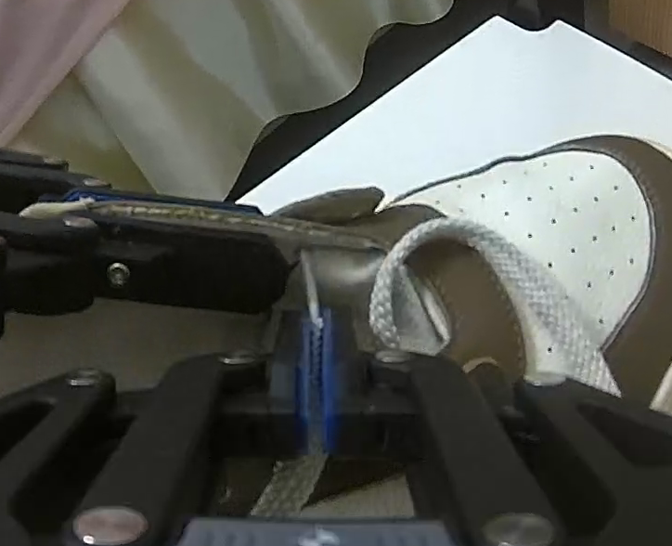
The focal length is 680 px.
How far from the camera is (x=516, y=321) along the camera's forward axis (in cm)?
14.2

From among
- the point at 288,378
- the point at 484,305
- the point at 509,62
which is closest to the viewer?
the point at 288,378

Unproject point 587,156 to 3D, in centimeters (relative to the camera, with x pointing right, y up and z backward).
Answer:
(6.4, 2.8, -16.6)

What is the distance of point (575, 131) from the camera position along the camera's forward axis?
0.257 metres

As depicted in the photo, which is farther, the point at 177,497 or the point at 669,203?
the point at 669,203

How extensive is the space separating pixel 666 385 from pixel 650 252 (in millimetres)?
32

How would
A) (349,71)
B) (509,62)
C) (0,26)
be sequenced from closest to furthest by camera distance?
(509,62)
(0,26)
(349,71)

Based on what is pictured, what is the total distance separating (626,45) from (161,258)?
772 mm

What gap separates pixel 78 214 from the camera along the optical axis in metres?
0.145

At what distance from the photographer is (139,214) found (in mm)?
154

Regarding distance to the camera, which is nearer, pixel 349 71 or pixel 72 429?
pixel 72 429

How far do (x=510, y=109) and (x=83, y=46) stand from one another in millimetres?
337

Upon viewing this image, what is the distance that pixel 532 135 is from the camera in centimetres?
26.2

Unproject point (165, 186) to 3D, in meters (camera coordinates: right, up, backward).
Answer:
(-0.143, 0.071, -0.570)

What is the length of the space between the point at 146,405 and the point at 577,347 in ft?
0.293

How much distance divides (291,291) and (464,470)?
9.6 cm

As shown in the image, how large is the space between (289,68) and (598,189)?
18.78 inches

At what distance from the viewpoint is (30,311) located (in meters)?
0.128

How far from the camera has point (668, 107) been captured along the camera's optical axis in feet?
0.811

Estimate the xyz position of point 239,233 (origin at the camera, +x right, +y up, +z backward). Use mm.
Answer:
(-22, 9, -160)

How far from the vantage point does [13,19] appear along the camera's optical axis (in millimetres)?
421

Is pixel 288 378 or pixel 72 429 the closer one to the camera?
pixel 72 429

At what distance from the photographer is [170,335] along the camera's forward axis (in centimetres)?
16.0
